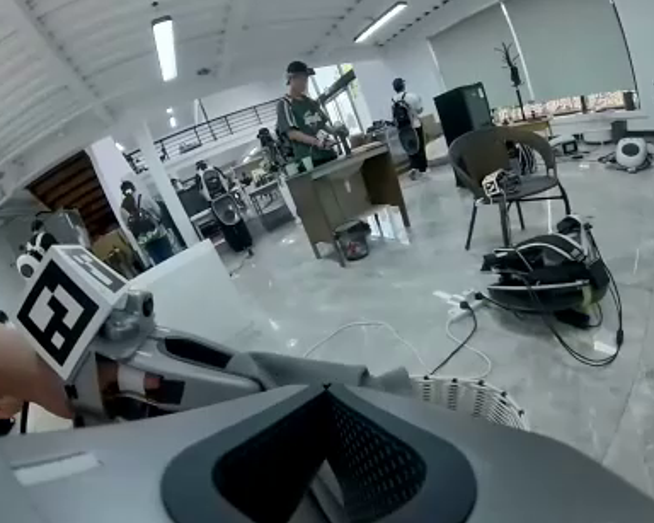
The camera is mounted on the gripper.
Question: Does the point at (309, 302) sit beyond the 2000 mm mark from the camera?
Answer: No.

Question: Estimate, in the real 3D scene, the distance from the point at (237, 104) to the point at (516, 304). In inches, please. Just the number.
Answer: 197.7

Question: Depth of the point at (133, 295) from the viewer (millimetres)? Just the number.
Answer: 185

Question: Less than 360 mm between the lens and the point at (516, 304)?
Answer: No.

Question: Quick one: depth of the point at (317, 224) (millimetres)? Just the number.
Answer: 1952

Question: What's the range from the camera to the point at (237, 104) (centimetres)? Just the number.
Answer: 410.3

